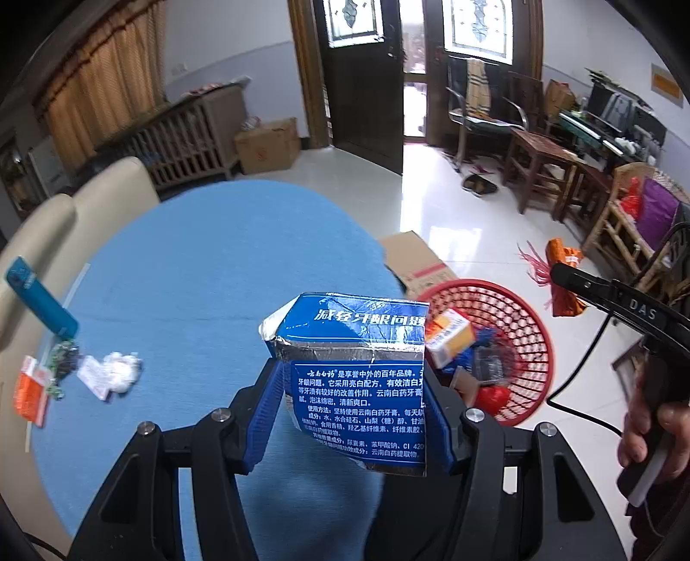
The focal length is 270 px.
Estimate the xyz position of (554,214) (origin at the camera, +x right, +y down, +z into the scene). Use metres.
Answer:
(1.465, -0.575, 1.348)

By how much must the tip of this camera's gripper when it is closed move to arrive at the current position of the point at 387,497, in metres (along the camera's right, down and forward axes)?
(0.050, 0.197, 0.108)

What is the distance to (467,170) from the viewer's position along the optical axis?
1797mm

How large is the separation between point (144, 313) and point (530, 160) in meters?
2.271

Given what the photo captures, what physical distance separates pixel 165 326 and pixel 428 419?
388mm

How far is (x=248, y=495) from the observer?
0.192 meters

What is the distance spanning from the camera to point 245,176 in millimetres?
2017

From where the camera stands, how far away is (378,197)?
1604 millimetres

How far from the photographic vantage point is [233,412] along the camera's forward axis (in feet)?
0.245

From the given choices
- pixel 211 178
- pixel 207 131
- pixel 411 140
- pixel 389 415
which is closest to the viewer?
pixel 389 415

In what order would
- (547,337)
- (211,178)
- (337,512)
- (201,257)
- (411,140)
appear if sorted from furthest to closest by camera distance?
(411,140) > (211,178) > (201,257) > (547,337) > (337,512)

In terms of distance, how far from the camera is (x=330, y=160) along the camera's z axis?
2053 millimetres

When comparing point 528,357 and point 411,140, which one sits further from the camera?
point 411,140

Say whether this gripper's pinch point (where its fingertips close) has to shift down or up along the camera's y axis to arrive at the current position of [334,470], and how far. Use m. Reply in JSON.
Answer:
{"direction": "down", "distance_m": 0.126}

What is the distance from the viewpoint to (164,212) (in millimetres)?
577

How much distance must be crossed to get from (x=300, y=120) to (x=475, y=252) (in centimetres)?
195.2

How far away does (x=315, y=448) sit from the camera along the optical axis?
0.223m

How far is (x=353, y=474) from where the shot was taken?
0.205 metres

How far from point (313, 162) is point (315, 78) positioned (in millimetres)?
819

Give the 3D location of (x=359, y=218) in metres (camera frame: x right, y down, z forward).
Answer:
(0.088, -0.448, 1.475)

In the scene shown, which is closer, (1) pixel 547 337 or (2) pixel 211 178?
(1) pixel 547 337

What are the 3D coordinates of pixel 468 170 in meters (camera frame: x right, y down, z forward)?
(1.000, -1.016, 1.795)

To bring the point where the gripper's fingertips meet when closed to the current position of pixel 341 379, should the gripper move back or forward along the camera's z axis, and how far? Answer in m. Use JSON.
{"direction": "back", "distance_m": 0.027}

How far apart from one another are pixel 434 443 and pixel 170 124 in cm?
235.0

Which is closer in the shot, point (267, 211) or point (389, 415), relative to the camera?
point (389, 415)

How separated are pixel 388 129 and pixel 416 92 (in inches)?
41.30

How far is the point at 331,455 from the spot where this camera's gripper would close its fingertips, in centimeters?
14.5
